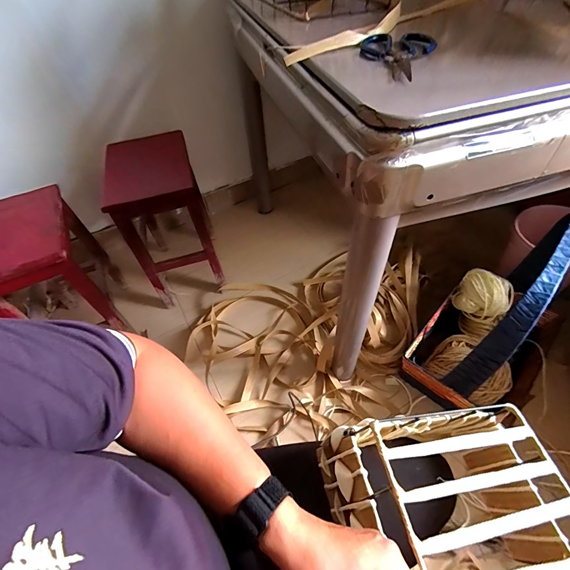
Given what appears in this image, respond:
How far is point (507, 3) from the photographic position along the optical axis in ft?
2.344

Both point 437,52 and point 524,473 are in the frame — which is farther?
point 437,52

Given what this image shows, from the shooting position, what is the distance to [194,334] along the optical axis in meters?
1.050

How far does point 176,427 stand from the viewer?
286 millimetres

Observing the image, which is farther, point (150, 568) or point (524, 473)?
point (524, 473)

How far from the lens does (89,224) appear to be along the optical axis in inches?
49.29

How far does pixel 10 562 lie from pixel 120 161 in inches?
46.36

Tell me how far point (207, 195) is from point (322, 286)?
699mm

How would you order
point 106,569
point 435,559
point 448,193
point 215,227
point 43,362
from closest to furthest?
point 106,569 < point 43,362 < point 448,193 < point 435,559 < point 215,227

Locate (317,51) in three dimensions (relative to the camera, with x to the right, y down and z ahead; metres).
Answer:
(0.048, -0.344, 0.461)

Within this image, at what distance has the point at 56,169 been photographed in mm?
1111

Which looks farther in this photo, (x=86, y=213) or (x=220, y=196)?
(x=220, y=196)

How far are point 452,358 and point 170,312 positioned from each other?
0.921m

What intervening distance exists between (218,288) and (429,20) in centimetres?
95.7

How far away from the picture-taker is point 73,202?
3.923 feet

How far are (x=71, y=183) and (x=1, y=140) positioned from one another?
8.50 inches

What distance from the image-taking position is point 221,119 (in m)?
1.267

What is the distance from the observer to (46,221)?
778 mm

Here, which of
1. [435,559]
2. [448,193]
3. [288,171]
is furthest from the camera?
[288,171]

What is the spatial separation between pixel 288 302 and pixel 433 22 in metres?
0.855

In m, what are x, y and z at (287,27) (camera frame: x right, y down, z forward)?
(0.005, -0.526, 0.638)

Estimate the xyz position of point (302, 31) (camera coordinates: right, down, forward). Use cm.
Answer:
(3.3, -48.0, 59.3)

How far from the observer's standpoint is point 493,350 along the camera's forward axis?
0.600 metres
